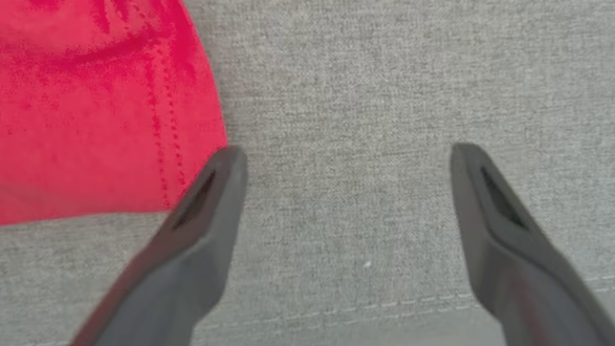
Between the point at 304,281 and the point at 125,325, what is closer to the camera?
the point at 125,325

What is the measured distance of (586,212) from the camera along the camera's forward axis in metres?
0.169

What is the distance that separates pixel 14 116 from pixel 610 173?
0.178 m

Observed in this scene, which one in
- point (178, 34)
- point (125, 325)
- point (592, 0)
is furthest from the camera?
point (592, 0)

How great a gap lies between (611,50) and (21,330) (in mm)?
202

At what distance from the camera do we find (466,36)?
153mm

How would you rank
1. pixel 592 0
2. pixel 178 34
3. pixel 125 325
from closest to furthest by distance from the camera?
pixel 125 325, pixel 178 34, pixel 592 0

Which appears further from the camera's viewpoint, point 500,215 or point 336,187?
point 336,187

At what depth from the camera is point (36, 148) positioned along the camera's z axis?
0.442 ft

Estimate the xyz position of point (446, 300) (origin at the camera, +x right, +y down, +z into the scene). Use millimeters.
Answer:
(45, 40, 169)

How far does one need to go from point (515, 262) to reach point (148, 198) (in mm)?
95

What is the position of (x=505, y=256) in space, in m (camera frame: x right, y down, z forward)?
(0.031, 0.013, 0.081)

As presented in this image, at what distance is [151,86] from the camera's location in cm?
13.5

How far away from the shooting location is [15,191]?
138 millimetres

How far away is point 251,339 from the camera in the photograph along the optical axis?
170 millimetres

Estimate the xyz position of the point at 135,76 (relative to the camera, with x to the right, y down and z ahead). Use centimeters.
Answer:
(-4.5, -2.5, 13.4)

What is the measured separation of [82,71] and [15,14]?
20 mm

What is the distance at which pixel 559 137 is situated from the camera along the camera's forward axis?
0.162 meters

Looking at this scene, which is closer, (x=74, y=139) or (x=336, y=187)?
(x=74, y=139)

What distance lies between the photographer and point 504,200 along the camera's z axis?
90mm

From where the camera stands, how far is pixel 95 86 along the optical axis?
0.134 m

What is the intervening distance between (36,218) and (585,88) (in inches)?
6.65

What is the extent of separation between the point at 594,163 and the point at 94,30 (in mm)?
155
